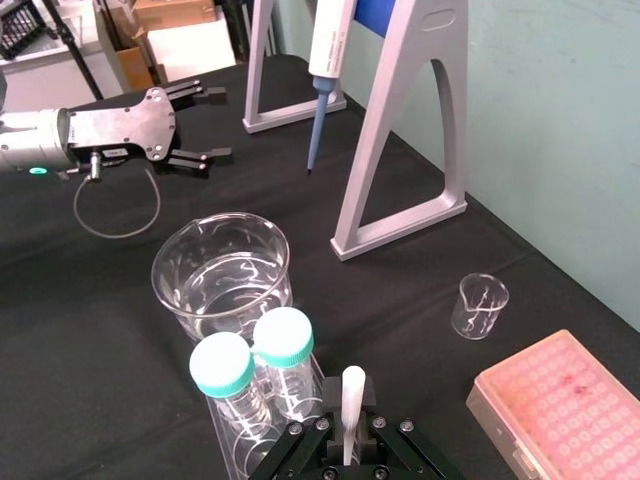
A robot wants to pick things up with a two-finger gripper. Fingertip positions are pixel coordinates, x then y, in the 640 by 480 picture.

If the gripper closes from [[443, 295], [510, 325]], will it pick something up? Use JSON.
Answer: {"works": true}

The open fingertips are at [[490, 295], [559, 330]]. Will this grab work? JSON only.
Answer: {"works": false, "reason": "finger_hits_object"}

